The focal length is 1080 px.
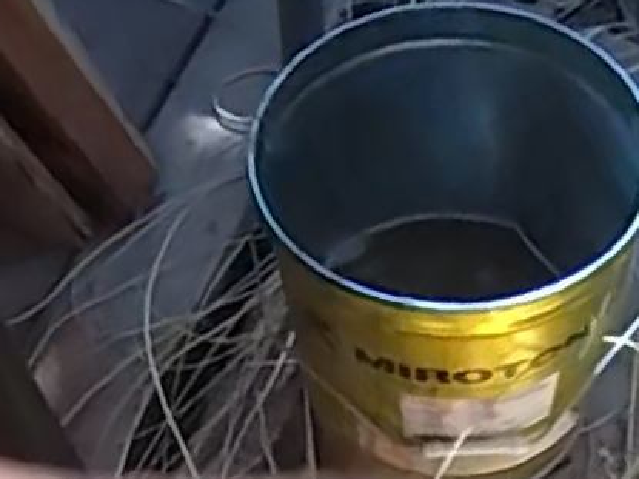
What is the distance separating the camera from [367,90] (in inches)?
35.88

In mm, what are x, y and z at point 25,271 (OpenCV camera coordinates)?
(-304, 33, 1131)

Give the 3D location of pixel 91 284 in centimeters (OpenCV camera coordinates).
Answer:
(-23.5, 4.6, 112.6)

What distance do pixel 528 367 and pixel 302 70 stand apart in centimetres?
29.3

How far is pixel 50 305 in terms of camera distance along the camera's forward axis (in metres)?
1.134

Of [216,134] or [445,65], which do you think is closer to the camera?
[445,65]

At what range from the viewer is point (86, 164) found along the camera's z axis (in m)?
1.061

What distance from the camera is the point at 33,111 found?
0.962 metres

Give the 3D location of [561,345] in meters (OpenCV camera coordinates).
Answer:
(0.177, 0.078, 0.788)

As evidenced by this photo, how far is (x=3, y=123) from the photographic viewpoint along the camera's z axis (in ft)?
3.122

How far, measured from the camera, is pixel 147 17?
142.0 centimetres

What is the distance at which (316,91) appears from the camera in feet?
2.946

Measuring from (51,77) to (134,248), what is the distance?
0.277 metres

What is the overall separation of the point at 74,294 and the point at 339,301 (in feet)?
1.547

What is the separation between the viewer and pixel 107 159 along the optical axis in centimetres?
107.3

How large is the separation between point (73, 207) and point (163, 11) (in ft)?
1.344

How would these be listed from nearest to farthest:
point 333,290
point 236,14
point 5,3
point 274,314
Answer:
point 333,290, point 5,3, point 274,314, point 236,14

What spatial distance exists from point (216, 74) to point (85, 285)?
0.320 meters

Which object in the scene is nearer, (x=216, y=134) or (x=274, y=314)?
(x=274, y=314)

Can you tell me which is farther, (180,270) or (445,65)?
(180,270)

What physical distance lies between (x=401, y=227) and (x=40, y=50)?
0.377m

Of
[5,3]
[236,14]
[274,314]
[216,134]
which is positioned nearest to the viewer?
[5,3]

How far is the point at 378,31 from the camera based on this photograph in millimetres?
870
